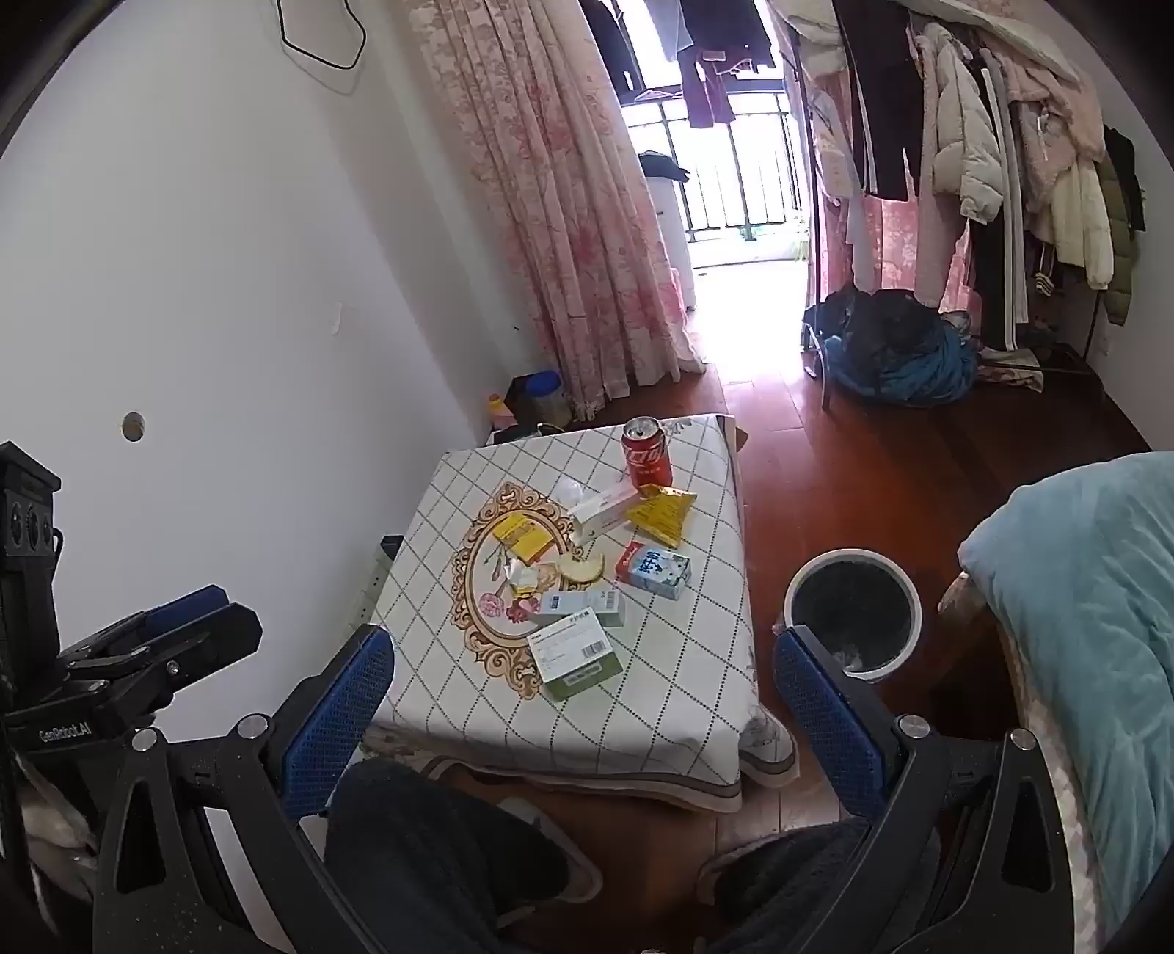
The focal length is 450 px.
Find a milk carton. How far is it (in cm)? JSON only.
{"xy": [655, 569], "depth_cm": 55.5}
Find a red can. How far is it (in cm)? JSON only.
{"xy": [648, 450], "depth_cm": 62.1}
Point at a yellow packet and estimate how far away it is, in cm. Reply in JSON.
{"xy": [661, 516], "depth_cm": 60.9}
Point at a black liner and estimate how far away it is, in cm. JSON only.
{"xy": [855, 613], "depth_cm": 74.5}
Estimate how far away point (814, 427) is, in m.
1.299
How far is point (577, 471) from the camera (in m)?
0.773
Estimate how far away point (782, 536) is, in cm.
106.2
